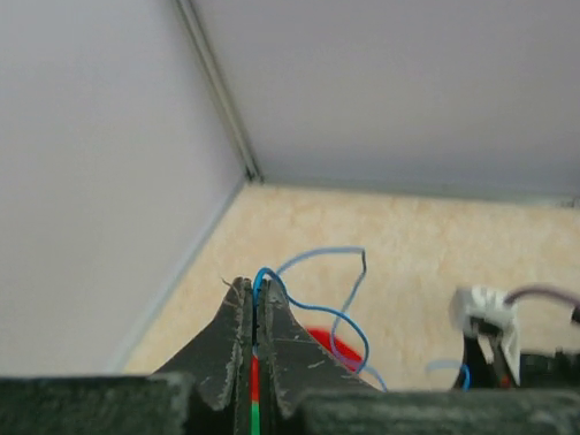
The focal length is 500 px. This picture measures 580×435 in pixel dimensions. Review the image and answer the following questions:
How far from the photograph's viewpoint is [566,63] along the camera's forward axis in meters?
0.739

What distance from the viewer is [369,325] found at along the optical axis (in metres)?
0.753

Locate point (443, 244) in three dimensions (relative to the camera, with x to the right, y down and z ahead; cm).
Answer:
(24.9, 4.4, 82.8)

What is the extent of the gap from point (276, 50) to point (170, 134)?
0.246m

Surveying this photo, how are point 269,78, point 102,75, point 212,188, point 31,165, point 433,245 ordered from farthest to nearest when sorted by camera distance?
point 212,188, point 269,78, point 433,245, point 102,75, point 31,165

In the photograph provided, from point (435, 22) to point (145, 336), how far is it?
69.3 cm

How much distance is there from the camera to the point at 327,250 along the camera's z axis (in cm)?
88.4

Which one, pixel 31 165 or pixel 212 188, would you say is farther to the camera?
pixel 212 188

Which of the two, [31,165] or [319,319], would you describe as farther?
[319,319]

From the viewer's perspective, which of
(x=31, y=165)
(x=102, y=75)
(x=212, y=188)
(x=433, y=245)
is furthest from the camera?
(x=212, y=188)

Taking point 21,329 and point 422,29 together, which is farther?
point 422,29

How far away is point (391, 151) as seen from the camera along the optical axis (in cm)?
96.6

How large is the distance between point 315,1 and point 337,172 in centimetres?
35.8

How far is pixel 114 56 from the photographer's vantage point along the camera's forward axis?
0.779 metres

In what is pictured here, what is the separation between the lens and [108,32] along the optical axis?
2.501ft

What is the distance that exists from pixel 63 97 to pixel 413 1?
1.754 feet

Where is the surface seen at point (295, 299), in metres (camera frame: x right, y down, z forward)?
(0.007, 0.136, 0.824)

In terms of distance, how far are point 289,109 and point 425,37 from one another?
0.299 meters

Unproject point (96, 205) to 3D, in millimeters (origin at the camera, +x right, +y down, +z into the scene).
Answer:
(-310, -19, 775)

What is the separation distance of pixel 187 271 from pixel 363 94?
1.511ft

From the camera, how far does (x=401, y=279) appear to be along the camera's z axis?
798mm

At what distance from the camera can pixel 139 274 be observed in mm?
873

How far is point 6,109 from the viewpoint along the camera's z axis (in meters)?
0.629
